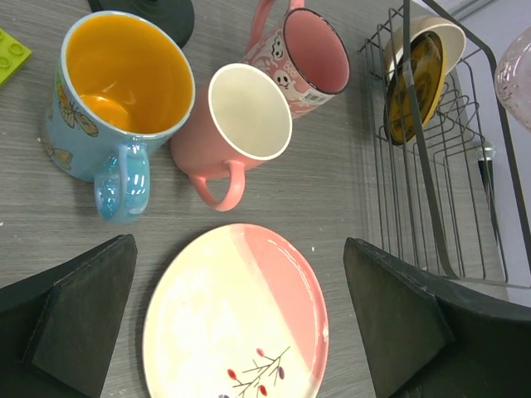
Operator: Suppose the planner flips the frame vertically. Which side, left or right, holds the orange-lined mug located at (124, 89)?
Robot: Left
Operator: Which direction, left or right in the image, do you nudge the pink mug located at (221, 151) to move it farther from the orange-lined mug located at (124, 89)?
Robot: Right
